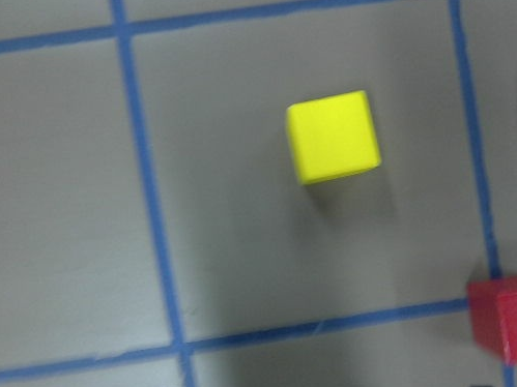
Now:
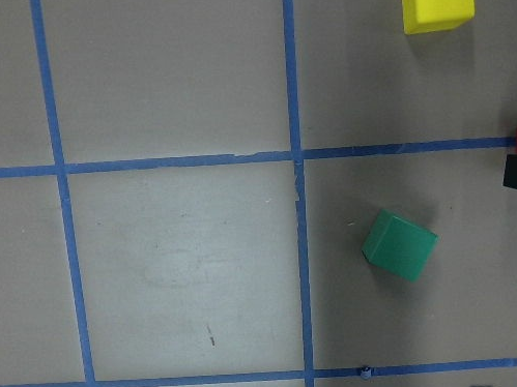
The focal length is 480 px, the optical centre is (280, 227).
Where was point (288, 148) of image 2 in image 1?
[167, 342]
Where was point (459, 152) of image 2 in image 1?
[396, 325]
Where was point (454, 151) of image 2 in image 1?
[389, 324]
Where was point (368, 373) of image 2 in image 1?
out of view
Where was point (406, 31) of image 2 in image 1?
[302, 181]
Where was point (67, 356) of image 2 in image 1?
out of view
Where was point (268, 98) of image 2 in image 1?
[135, 280]
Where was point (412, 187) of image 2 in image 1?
[341, 378]
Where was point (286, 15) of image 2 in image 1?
[149, 174]
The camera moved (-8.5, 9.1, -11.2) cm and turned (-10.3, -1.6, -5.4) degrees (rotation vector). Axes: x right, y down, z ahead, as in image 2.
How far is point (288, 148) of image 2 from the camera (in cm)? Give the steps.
In image 1: (167, 342)
Lens distortion: small
Without the rotation = (167, 342) rotated by (10.3, 1.6, 5.4) degrees = (178, 243)
Parallax in x = 178 - 288 = -110 px
Pixels from centre = 178 - 280 = -102 px
Depth = (focal length × move right - pixels from centre × move ahead) / parallax = (480 × (-8.5) - (-102) × (-11.2)) / (-110) = (-4080 - 1142.4) / (-110) = -5222.4 / (-110) = 47.5 cm
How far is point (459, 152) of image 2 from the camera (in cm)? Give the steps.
In image 1: (396, 325)
Lens distortion: small
Without the rotation = (396, 325) rotated by (10.3, 1.6, 5.4) degrees = (402, 249)
Parallax in y = 249 - 152 = 97 px
Pixels from centre = 249 - 227 = 22 px
Depth = (focal length × move down - pixels from centre × move ahead) / parallax = (480 × 9.1 - 22 × (-11.2)) / 97 = (4368 - (-246.4)) / 97 = 4614.4 / 97 = 47.6 cm
